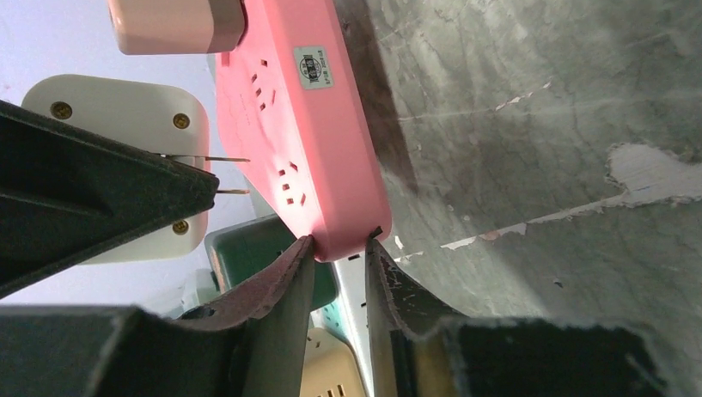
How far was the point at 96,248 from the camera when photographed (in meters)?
0.122

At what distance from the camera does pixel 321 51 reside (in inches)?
5.59

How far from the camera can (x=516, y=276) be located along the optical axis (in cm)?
12.7

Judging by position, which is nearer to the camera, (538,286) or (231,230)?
(538,286)

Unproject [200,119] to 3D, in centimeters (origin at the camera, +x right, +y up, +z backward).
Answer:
(-5.7, 3.0, -14.1)

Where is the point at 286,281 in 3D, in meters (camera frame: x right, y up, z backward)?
(-0.016, -0.021, -0.095)

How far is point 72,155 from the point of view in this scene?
115 millimetres

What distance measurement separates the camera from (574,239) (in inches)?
4.07

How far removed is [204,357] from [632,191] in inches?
3.78

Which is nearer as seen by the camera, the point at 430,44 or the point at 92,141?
the point at 92,141

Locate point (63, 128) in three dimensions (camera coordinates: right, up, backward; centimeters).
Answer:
(-8.5, 2.1, -10.9)

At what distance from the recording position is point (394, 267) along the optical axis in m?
0.108

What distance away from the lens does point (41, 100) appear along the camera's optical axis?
11.7cm

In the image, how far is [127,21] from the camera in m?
0.138

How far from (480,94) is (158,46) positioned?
12.8 cm

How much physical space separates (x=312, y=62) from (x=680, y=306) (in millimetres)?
131

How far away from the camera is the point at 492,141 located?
121 millimetres

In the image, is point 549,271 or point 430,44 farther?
point 430,44

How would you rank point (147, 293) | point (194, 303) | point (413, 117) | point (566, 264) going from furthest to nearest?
point (147, 293)
point (194, 303)
point (413, 117)
point (566, 264)

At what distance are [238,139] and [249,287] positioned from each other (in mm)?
135

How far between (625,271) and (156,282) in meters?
0.598

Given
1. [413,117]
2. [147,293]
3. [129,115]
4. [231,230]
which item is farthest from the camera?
[147,293]

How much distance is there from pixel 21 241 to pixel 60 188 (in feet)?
0.062
